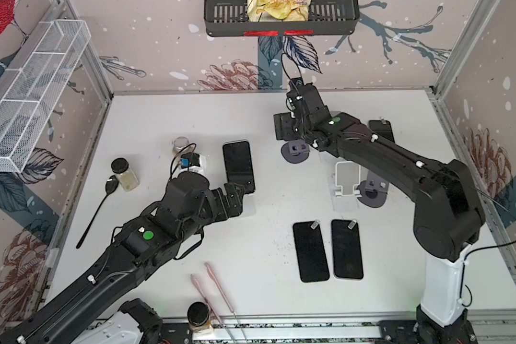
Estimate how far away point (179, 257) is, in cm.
62.4
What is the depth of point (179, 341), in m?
0.741
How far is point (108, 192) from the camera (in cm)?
98.4
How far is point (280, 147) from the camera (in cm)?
108.3
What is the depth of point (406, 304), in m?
0.790
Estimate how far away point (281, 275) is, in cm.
84.2
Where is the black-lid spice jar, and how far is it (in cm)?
(127, 179), 94.3 cm
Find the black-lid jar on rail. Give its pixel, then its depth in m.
(198, 314), 0.694 m
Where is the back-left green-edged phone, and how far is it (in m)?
(238, 160), 0.899 m
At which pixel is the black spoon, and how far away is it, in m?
(111, 183), 0.994 m
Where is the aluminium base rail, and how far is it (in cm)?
(343, 343), 75.8 cm
